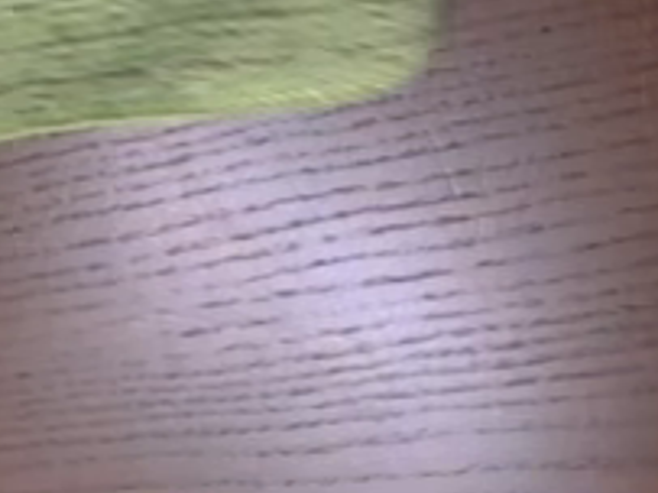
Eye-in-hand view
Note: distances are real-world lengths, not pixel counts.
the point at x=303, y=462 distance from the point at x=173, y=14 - 110mm
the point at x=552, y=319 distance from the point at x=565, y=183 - 32mm
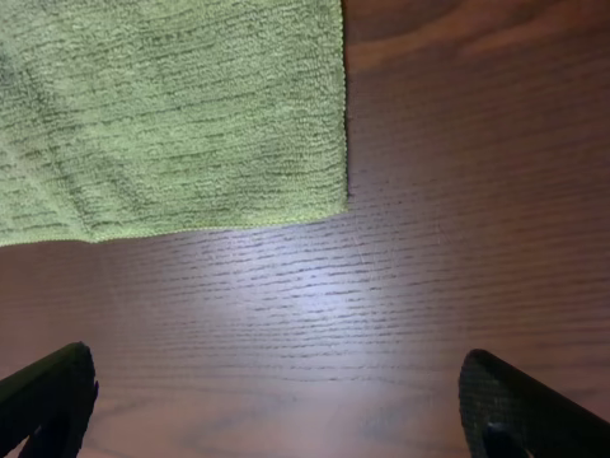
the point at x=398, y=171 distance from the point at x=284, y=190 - 52mm
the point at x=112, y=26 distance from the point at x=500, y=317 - 228mm
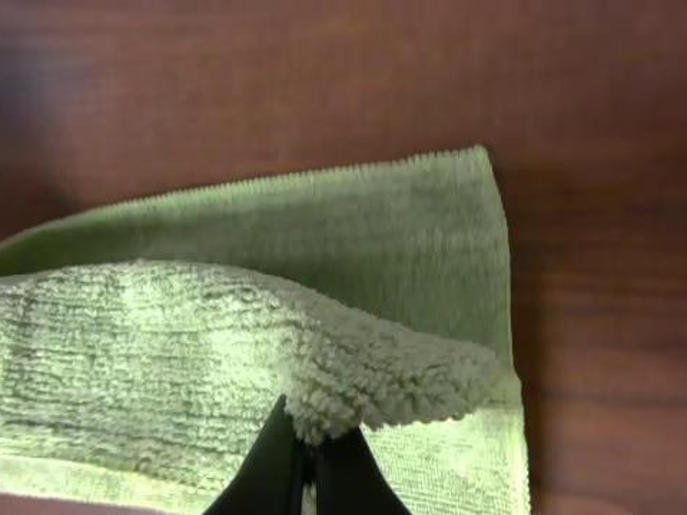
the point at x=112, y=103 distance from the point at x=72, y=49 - 46mm
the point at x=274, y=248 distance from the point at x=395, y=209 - 52mm
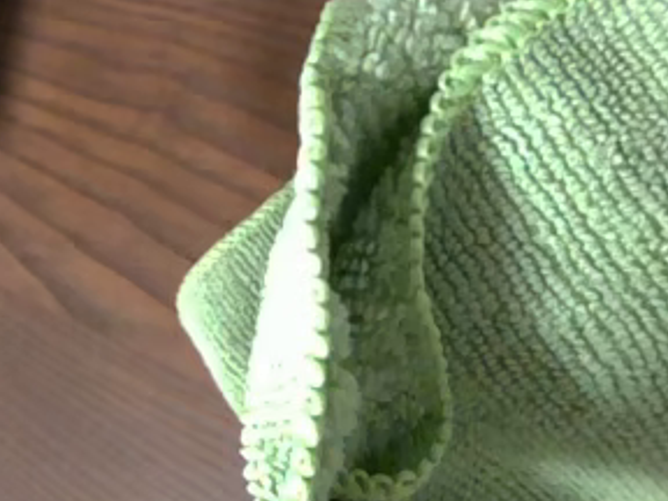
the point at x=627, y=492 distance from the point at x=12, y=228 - 208mm
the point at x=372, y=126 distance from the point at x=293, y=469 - 77mm
